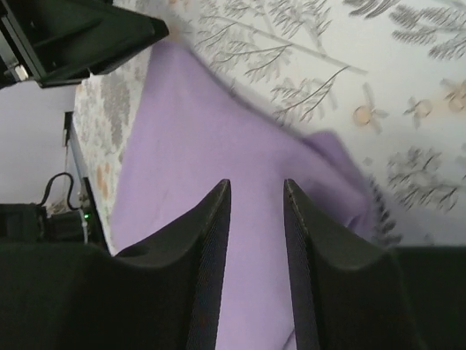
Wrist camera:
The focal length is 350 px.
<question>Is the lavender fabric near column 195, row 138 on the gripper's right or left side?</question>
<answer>left</answer>
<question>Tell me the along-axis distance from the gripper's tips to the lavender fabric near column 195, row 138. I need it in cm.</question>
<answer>8.2</answer>
